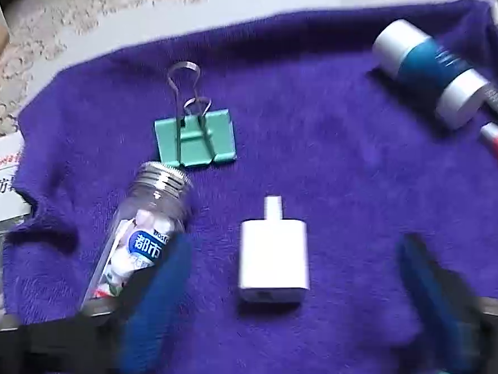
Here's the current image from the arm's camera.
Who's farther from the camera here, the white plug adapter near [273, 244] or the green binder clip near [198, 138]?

That's the green binder clip.

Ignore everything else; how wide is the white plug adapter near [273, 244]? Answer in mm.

roughly 25 millimetres

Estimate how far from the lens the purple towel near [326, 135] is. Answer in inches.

Close to 7.8 inches.

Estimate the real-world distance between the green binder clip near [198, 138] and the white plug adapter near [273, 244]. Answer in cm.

Somewhere around 7.8 centimetres.

